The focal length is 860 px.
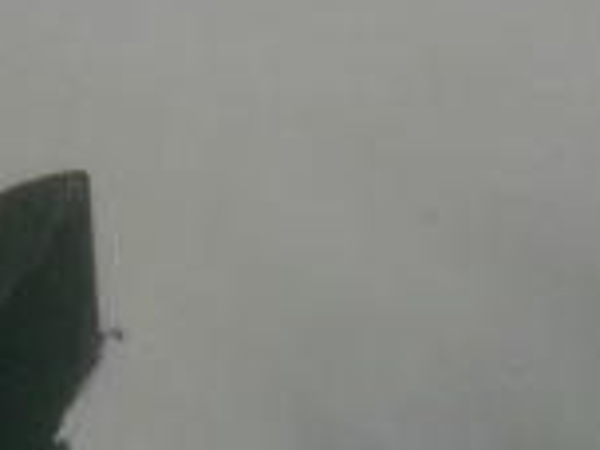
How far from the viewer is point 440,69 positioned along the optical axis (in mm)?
223

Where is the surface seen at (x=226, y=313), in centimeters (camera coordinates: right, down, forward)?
(-1.5, 1.9, 18.3)

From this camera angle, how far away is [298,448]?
163mm

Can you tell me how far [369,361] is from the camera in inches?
6.79

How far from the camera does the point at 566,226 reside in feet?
0.614

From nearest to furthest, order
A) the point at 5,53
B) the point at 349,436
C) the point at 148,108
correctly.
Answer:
1. the point at 349,436
2. the point at 148,108
3. the point at 5,53

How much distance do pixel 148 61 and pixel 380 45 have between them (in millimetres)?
65

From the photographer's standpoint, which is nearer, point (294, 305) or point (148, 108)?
point (294, 305)

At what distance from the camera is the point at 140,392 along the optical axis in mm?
173

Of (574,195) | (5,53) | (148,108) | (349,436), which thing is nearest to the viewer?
(349,436)

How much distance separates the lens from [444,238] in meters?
0.189

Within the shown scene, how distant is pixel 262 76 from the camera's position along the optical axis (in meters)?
0.228

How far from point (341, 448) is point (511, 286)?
0.049 m

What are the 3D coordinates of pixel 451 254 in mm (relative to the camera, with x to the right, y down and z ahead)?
(33, 6, 186)

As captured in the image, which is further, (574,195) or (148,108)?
(148,108)

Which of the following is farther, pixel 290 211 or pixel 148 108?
pixel 148 108

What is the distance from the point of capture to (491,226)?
189 mm

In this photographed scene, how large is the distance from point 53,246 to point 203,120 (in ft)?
0.454

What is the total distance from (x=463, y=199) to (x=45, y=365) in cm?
12.9

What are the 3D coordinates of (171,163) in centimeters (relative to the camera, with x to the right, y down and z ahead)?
(-3.2, -1.5, 21.2)

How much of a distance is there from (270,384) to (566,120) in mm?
97

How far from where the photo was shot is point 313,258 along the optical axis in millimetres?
189

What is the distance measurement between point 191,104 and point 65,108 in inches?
1.37
